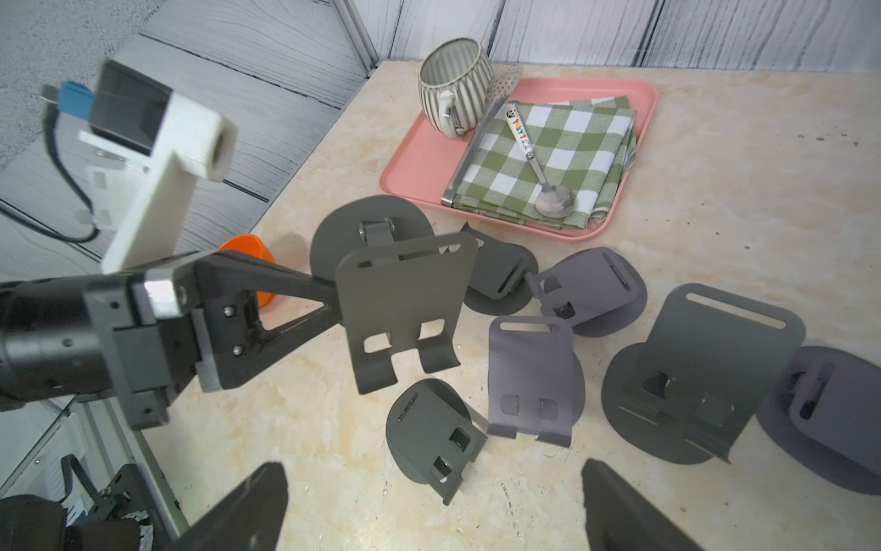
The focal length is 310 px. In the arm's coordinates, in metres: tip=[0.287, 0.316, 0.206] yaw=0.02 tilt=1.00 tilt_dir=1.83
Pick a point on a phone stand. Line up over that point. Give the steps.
Phone stand: at (405, 296)
Going straight down, the gripper lands at: (517, 472)
Error right in the picture: about -0.030 m
Error up in the picture: about 0.078 m
Picture right, in the arm's axes = (cos(yaw), sin(yaw)) = (cos(0.02), sin(0.02)) = (1.000, 0.020)
Picture up, in the arm's axes = (-sin(yaw), cos(yaw)) = (-0.020, 1.000)
Move = error right * picture right + error up * picture up = -0.030 * (1.000, 0.020) + 0.078 * (-0.020, 1.000) = (-0.032, 0.077) m
Goal = tip + move = (0.287, 0.316) + (-0.032, 0.077) = (0.255, 0.393) m
Length of the move = sqrt((-0.032)^2 + 0.077^2) = 0.083 m
Lined up already (within 0.02 m)? 0.083 >= 0.02, so no
